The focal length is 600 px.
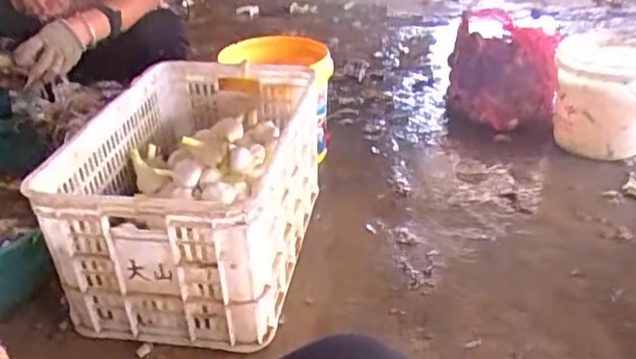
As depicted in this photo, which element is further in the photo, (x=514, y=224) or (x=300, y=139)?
(x=514, y=224)

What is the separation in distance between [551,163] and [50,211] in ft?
3.867

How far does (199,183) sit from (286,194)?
0.162 m

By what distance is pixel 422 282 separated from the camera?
1.097m

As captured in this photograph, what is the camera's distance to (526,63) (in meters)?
1.850

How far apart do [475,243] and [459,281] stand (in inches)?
5.98

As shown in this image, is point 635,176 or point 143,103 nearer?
point 143,103

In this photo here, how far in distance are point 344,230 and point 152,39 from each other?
0.580 m

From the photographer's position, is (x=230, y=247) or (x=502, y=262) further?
(x=502, y=262)

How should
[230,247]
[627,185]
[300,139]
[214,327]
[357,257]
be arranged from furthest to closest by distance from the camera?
[627,185] > [357,257] > [300,139] > [214,327] > [230,247]

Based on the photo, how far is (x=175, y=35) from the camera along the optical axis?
1.295m

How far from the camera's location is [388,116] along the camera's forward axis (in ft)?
5.591

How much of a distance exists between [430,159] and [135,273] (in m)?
0.836

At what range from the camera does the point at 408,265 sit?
1.137 m

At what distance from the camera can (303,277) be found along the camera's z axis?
1.128 m

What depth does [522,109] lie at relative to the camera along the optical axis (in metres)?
1.488

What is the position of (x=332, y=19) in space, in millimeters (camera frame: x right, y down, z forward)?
(56, -627, 2338)

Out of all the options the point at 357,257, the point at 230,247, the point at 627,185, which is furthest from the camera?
the point at 627,185

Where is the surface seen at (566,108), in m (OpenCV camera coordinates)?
(0.610, -0.173, 1.459)

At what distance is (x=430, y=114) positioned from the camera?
5.785ft

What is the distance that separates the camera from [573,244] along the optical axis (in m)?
1.201

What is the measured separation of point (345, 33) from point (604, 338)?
1644mm

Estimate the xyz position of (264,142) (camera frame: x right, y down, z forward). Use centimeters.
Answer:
(-10.7, -7.5, 120.9)
